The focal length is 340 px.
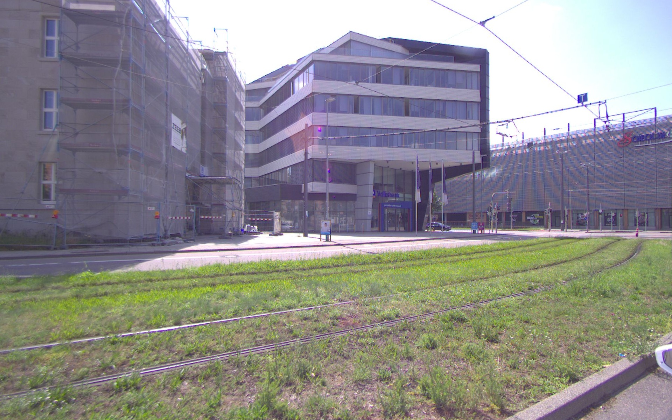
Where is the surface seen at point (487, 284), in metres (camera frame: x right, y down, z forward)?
(3.24, 1.49, 7.48)

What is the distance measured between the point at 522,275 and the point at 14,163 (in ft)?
73.3

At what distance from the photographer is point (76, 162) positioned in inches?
674

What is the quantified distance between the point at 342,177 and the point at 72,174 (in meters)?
31.6

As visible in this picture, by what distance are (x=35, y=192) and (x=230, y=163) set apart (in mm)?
14691

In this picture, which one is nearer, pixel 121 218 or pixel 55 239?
pixel 55 239

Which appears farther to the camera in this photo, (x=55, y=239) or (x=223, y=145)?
(x=223, y=145)

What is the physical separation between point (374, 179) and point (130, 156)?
31.0 metres

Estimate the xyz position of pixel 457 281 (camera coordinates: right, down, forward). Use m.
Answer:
(2.69, 1.49, 7.79)

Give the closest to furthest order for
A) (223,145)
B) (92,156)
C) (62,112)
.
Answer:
(62,112), (92,156), (223,145)

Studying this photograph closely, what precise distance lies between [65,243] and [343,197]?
3128 centimetres

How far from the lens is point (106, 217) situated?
17175 millimetres

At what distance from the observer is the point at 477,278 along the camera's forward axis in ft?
26.8

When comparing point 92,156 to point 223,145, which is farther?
point 223,145

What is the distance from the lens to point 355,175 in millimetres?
42969

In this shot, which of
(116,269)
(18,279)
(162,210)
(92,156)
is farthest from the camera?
(162,210)

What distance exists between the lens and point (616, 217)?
79206 millimetres

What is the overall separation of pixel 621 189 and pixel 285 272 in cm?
9533

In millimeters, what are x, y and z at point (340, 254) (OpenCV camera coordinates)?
(54, 1452, 12281)

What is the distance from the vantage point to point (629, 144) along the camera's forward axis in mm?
76937

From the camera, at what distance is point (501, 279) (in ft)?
25.4

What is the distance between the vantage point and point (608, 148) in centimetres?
7980

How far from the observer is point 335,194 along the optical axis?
4257 centimetres
